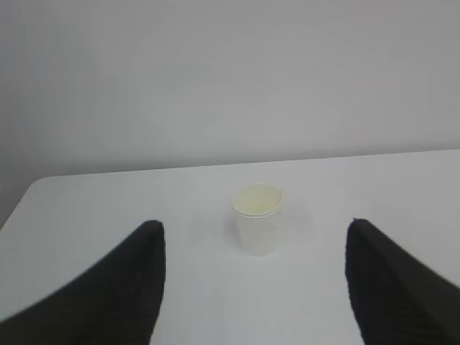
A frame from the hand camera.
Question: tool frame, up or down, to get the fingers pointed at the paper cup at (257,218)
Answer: Down

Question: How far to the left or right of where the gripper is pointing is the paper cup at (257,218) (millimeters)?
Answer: 8 millimetres right

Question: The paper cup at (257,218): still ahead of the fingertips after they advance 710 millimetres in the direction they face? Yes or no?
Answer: No

